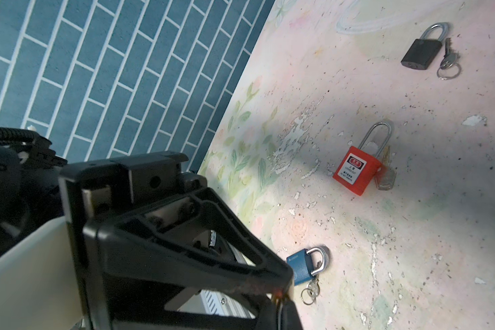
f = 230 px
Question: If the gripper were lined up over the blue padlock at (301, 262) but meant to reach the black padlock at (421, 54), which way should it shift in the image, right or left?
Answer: Right.

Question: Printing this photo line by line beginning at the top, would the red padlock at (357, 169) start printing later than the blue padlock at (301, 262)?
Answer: No.

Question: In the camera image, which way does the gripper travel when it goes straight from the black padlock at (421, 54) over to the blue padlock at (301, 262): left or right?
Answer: Left.

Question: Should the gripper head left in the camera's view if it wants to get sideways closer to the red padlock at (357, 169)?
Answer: No.

